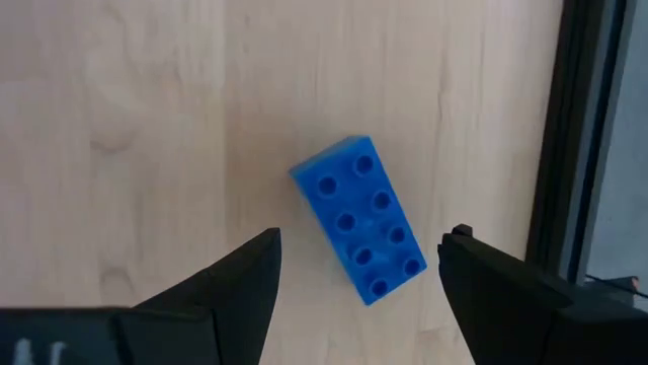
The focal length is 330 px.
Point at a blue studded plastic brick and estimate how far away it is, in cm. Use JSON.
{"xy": [360, 217], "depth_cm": 12.1}
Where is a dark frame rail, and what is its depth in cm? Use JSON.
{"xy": [582, 132], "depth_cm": 14.9}
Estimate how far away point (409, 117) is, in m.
0.144
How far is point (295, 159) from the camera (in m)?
0.134
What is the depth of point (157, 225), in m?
0.125
